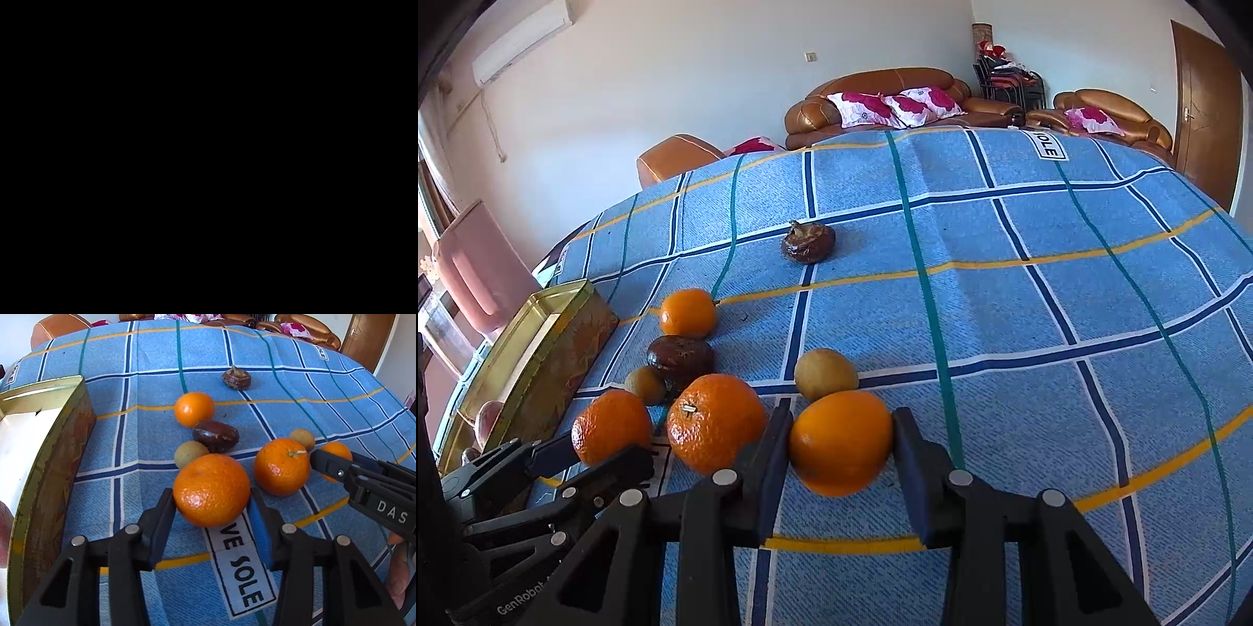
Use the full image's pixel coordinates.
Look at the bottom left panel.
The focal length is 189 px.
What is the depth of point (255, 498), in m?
0.104
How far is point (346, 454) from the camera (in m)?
0.137
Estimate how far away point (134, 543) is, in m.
0.068
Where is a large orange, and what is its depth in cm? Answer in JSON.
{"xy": [212, 490], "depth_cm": 9.8}
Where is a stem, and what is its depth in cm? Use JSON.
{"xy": [296, 453], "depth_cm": 12.7}
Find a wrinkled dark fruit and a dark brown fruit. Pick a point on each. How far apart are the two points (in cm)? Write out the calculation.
Wrinkled dark fruit: at (236, 379), depth ≈ 23.8 cm
Dark brown fruit: at (216, 435), depth ≈ 14.9 cm
Offset in the image plane ≈ 8.5 cm
Depth offset = 23.8 - 14.9 = 8.9 cm
Total distance = √(offset in the image plane² + depth offset²) = √(8.5² + 8.9²) = 12.3 cm
